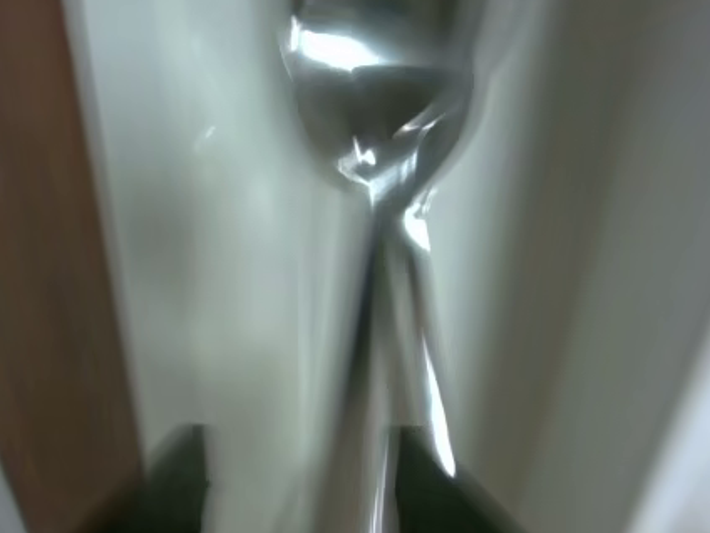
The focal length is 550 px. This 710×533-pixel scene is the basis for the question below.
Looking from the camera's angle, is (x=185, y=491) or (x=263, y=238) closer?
(x=185, y=491)

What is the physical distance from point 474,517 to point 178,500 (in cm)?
3.6

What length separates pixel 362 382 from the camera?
0.561 feet

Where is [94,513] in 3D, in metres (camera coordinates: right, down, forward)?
(-0.130, 0.124, 0.260)

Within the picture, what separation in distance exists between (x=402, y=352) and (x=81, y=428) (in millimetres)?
162

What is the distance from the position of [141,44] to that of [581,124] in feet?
0.367

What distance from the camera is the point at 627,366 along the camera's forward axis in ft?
0.469

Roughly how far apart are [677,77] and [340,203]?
75mm

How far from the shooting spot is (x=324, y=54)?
4.87 inches

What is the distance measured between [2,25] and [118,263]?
83 mm

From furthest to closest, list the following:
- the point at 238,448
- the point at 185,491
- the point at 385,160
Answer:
the point at 238,448, the point at 385,160, the point at 185,491

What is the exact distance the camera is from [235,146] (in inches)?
5.54

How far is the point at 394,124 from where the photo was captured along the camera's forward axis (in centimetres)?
12.8

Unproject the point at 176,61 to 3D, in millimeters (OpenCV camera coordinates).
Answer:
(-47, -54, 137)

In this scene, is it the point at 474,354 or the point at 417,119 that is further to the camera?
the point at 474,354

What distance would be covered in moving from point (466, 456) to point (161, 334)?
4.30 inches

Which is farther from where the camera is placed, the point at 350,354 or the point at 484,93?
the point at 350,354

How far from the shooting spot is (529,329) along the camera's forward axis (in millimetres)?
147

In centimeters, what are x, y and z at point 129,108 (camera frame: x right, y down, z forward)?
(-6.6, -4.6, 15.1)

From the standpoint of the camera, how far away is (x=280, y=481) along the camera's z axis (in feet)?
0.648

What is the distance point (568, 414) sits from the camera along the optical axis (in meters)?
0.153

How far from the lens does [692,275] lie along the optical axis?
5.15 inches

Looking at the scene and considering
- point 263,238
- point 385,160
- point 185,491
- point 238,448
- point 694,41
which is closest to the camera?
point 185,491
